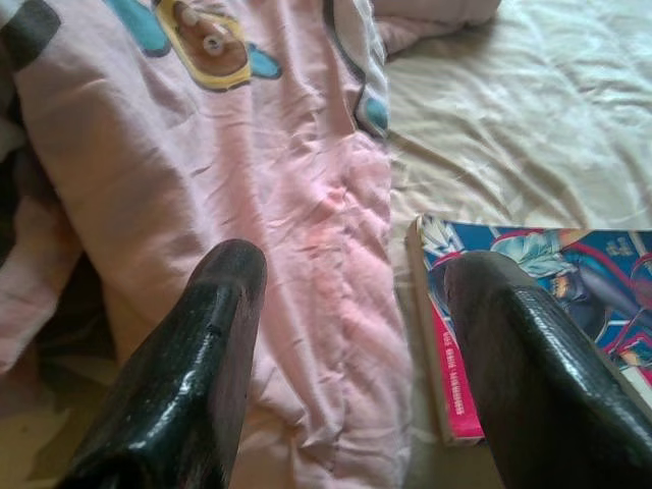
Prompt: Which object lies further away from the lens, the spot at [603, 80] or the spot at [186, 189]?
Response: the spot at [603, 80]

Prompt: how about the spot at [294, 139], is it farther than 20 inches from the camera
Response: no

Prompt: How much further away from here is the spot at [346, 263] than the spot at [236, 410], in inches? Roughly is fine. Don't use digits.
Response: eight inches

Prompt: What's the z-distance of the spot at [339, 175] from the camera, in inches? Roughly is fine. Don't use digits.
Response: twelve inches

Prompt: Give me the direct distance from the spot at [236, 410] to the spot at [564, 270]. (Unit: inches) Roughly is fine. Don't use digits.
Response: twelve inches

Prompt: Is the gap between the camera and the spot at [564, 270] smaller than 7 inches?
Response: no

